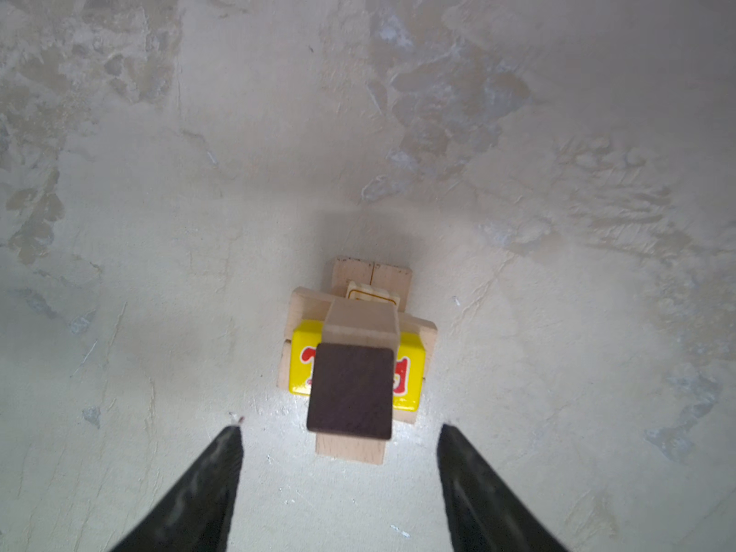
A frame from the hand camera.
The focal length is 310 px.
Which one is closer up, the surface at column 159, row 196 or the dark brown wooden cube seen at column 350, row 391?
the dark brown wooden cube seen at column 350, row 391
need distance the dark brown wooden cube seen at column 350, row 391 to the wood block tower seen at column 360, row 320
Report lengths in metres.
0.026 m
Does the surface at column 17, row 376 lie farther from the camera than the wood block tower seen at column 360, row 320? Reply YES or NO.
YES
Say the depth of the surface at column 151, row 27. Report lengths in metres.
0.193 m
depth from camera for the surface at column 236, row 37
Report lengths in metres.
0.193 m
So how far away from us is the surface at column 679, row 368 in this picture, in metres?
0.218 m
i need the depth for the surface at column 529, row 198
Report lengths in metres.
0.205 m
